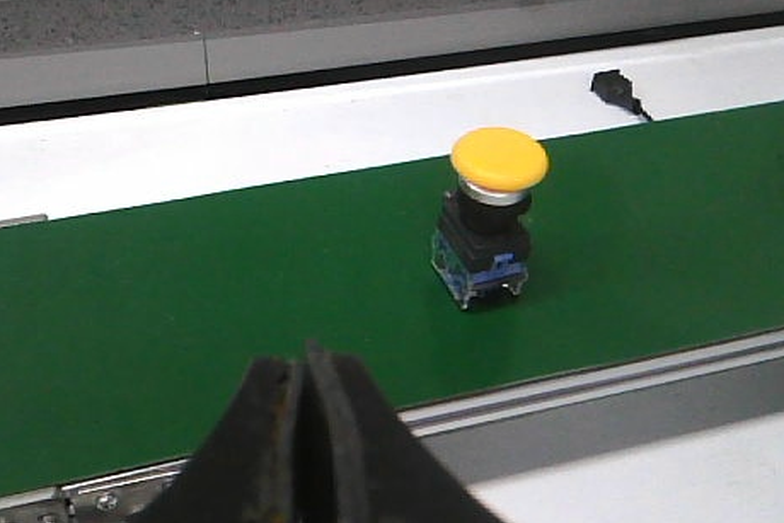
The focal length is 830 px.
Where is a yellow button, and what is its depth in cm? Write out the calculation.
Position in the image: (498, 159)
Edge pixels: (452, 160), (547, 160)
Span in pixels = 547 - 452 = 95 px
Real span ≈ 3.6 cm
Depth = focal length × real span / span in pixels = 830 × 3.6 / 95 = 31.5 cm
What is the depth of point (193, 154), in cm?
56.4
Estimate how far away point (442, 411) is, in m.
0.34
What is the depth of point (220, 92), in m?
0.62
